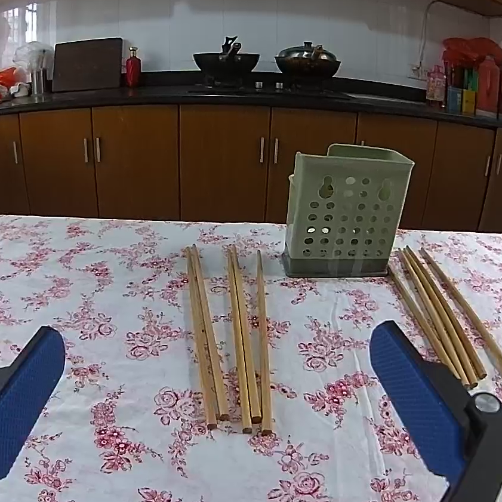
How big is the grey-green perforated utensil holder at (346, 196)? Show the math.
Actual size ≈ 15.4 cm
Opposite edges: (341, 276), (354, 145)
Size in the image = sqrt((354 - 341)^2 + (276 - 145)^2) = 132 px
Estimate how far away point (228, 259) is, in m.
0.438
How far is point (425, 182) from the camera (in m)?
1.535
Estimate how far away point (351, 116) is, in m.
1.446
